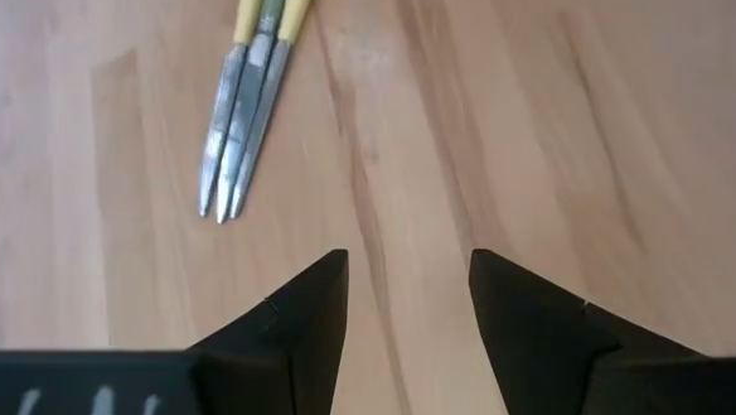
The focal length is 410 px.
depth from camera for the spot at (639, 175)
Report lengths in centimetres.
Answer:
16.6
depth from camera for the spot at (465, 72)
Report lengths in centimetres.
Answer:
20.0
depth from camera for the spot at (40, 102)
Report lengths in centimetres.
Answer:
32.8
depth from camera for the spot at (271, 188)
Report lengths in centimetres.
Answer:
23.3
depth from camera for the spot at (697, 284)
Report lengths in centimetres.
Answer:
15.4
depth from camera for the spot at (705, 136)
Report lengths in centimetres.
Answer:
16.0
